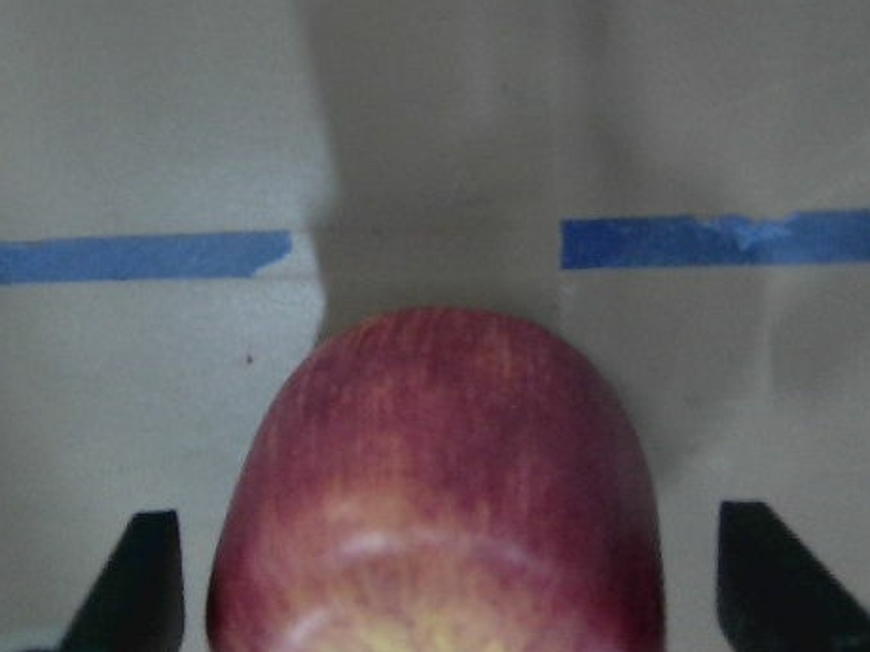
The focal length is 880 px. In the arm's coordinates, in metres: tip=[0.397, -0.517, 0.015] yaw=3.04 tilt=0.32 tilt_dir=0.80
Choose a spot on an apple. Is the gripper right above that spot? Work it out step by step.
Apple: at (433, 491)
Going straight down, the gripper lands at: (459, 456)
Offset right in the image ≈ 0.002 m
Offset up in the image ≈ 0.031 m, ignoring height (the point only appears below the landing spot because of the viewpoint)
Image right, in the arm's axes = (cos(yaw), sin(yaw)) = (cos(3.04), sin(3.04)) = (-0.995, 0.101)
Image up, in the arm's axes = (-sin(yaw), cos(yaw)) = (-0.101, -0.995)
Move = offset right × image right + offset up × image up = 0.002 × (-0.995, 0.101) + 0.031 × (-0.101, -0.995) = (-0.005, -0.031) m
Target = tip + move = (0.397, -0.517) + (-0.005, -0.031) = (0.392, -0.548) m
Distance to move = √((-0.005)² + (-0.031)²) = 0.031 m
Lined up (within 0.02 m)? 0.031 ≥ 0.02, so no
